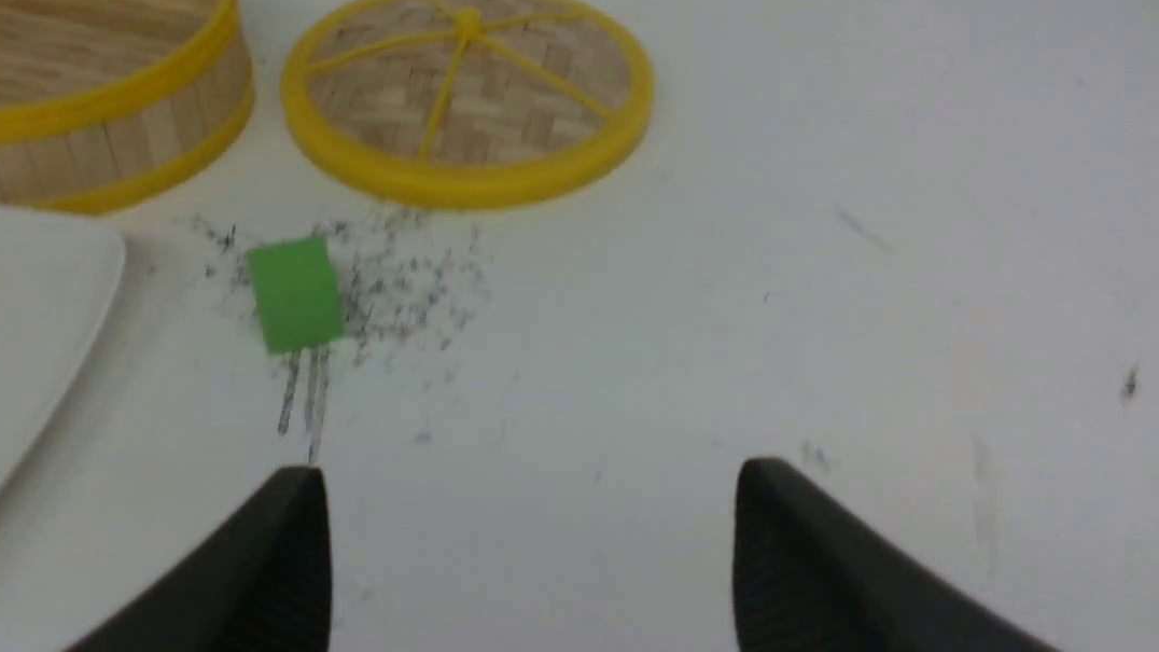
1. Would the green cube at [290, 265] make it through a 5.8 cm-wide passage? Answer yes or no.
Yes
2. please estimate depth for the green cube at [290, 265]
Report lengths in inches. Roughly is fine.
I'd estimate 17 in.
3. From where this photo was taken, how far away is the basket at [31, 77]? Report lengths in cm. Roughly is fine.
56 cm from the camera.
